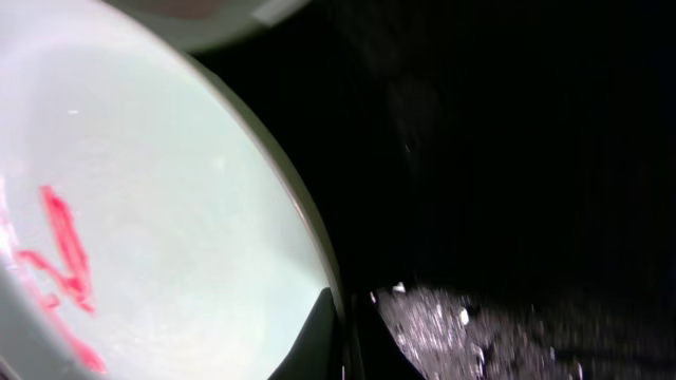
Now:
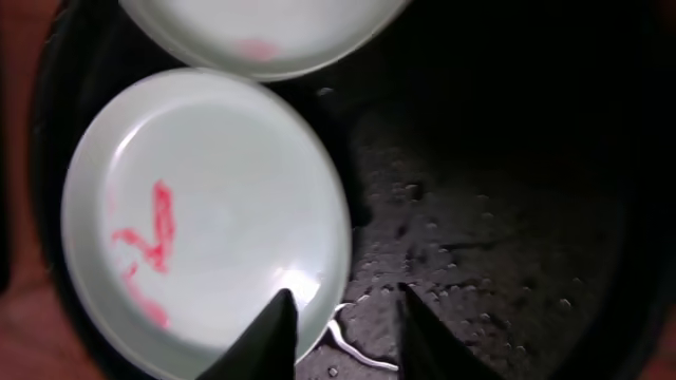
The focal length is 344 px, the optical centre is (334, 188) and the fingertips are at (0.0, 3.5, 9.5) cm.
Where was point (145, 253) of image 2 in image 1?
[60, 284]
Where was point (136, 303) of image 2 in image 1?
[62, 344]
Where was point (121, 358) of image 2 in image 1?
out of view
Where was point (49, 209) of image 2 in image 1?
out of view
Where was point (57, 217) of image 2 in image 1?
out of view
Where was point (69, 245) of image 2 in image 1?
out of view
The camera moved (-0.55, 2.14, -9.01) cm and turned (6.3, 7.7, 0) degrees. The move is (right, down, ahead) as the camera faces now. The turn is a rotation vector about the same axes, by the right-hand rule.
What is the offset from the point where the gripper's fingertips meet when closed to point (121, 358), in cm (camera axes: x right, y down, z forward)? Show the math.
Match in image 1: out of view, so can't triangulate
Depth by eye ≈ 22.6 cm
Right of the camera ≈ -14.2 cm
Down from the camera ≈ 11.3 cm
From the fingertips = (right, down, depth) - fingertips = (-14.2, 11.3, 22.6) - (0.0, 3.5, 9.5) = (-14.2, 7.8, 13.1) cm
Between the fingers? no
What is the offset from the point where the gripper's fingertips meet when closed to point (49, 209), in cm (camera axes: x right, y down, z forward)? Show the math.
Match in image 1: out of view, so can't triangulate
Depth by eye ≈ 23.0 cm
Right of the camera ≈ -19.4 cm
Down from the camera ≈ 1.4 cm
From the fingertips = (right, down, depth) - fingertips = (-19.4, 1.4, 23.0) - (0.0, 3.5, 9.5) = (-19.4, -2.1, 13.5) cm
Between the fingers? no
